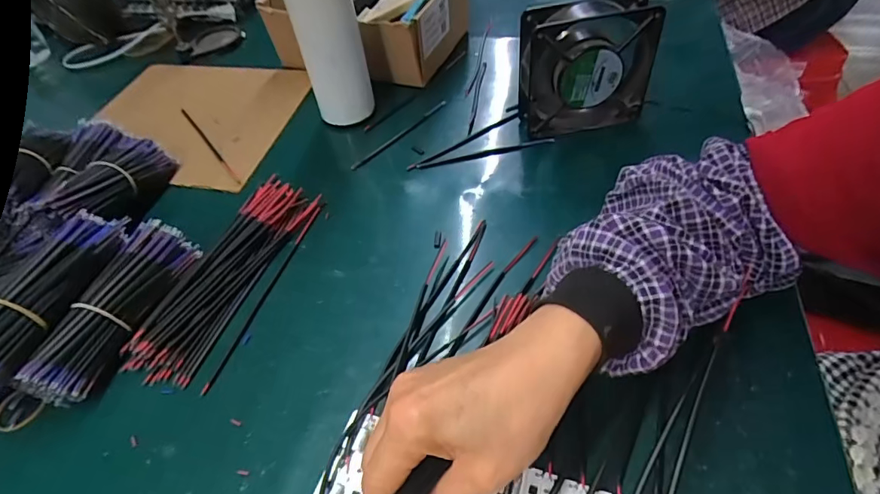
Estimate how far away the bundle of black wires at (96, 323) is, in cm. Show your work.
Opposite edges: (178, 229), (41, 401)
Real size ≈ 17.2 cm
Size in pixels = √((178 - 41)² + (401 - 229)²) = 220 px
Focal length ≈ 480 px
Depth = focal length · real size / size in pixels = 480 · 17.2 / 220 = 37.5 cm
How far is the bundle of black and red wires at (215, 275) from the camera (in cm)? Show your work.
Opposite edges: (294, 187), (144, 384)
Real size ≈ 21.5 cm
Size in pixels = √((294 - 144)² + (384 - 187)²) = 248 px
Depth = focal length · real size / size in pixels = 480 · 21.5 / 248 = 41.6 cm
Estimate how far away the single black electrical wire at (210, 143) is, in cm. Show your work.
Opposite edges: (181, 108), (240, 186)
Real size ≈ 11.1 cm
Size in pixels = √((240 - 181)² + (186 - 108)²) = 98 px
Depth = focal length · real size / size in pixels = 480 · 11.1 / 98 = 54.4 cm
